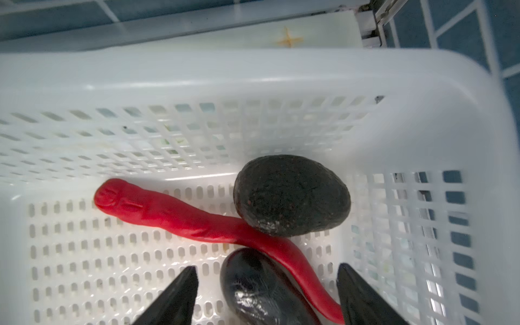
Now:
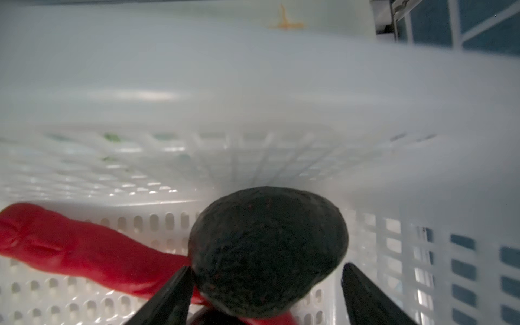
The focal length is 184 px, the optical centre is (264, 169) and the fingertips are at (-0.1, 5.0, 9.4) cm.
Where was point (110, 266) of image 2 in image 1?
[174, 217]
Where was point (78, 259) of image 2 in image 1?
[153, 213]
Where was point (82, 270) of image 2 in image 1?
[157, 221]
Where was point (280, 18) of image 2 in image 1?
[285, 35]
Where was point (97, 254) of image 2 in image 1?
[165, 210]
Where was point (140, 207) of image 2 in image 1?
[189, 180]
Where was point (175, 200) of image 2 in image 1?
[214, 174]
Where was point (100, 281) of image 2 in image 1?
[169, 228]
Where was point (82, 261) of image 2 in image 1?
[156, 214]
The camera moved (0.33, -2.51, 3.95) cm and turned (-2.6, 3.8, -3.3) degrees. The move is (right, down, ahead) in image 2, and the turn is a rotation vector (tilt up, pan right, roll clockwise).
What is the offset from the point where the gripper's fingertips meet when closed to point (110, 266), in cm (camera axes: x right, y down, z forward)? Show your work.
Same point in image 1: (174, 217)
Lens distortion: small
With the camera's turn undone = (174, 217) rotated by (2.6, -3.8, 3.3) degrees = (157, 204)
Parallax in y = 204 − 266 = -62 px
Pixels from centre = 204 − 169 = 35 px
Depth = (focal length × move down − pixels from centre × move ahead) / parallax = (184 × (-2.51) − 35 × 3.95) / (-62) = (-461.84 − 138.25) / (-62) = -600.09 / (-62) = 9.7 cm
Right of the camera ≈ -8.2 cm
Down from the camera ≈ 4.8 cm
Offset = (right, down, depth) − fingertips = (-8.2, 4.8, 9.7) − (-0.1, 5.0, 9.4) = (-8.1, -0.2, 0.3) cm
Is that point where the fingertips would close? no
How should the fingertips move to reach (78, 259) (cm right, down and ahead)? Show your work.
Same point in image 1: (153, 213)
Lens distortion: small
With the camera's turn undone = (153, 213) rotated by (2.6, -3.8, 3.3) degrees = (135, 199)
Parallax in y = 199 − 259 = -60 px
Pixels from centre = 199 − 169 = 30 px
Depth = (focal length × move down − pixels from centre × move ahead) / parallax = (184 × (-2.51) − 30 × 3.95) / (-60) = (-461.84 − 118.5) / (-60) = -580.34 / (-60) = 9.7 cm
Right of the camera ≈ -9.9 cm
Down from the camera ≈ 4.4 cm
Offset = (right, down, depth) − fingertips = (-9.9, 4.4, 9.7) − (-0.1, 5.0, 9.4) = (-9.8, -0.6, 0.3) cm
Is that point where the fingertips would close? no
